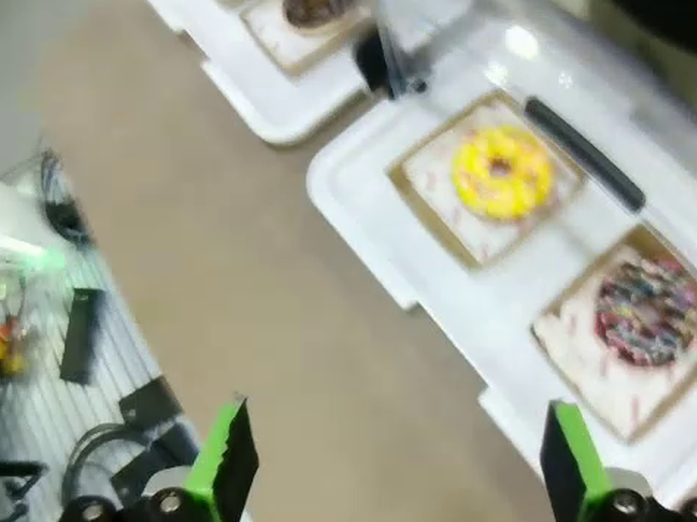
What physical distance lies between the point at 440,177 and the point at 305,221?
0.474 feet

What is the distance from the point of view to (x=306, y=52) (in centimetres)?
59.9

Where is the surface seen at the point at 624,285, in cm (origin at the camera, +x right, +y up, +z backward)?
(22.7, -2.1, -40.0)

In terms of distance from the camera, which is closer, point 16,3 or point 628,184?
point 628,184

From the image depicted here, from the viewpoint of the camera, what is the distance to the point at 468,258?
18.74 inches

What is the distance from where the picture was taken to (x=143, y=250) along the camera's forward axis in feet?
1.949

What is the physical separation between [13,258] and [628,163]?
2.929ft

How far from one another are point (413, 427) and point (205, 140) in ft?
1.328

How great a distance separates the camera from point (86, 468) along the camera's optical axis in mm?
683

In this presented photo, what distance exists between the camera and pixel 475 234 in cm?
48.0

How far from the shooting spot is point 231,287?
1.789ft

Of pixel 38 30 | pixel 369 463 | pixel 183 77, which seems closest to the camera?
pixel 369 463

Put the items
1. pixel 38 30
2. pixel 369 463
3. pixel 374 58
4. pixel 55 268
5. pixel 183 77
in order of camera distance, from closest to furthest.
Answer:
pixel 369 463 < pixel 374 58 < pixel 183 77 < pixel 55 268 < pixel 38 30

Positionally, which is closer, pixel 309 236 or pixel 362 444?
pixel 362 444

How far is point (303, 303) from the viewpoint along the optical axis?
51.7 cm

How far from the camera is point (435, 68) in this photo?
0.519 meters

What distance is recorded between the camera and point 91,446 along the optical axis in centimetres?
67.3

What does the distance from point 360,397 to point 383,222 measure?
166mm

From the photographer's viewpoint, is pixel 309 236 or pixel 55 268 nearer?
pixel 309 236

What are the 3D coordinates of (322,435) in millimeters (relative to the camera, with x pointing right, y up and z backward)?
(-25, -161, -472)

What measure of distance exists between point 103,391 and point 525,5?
733 millimetres

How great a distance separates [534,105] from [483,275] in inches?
8.06

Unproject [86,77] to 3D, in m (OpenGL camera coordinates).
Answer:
(-0.412, 0.286, -0.731)
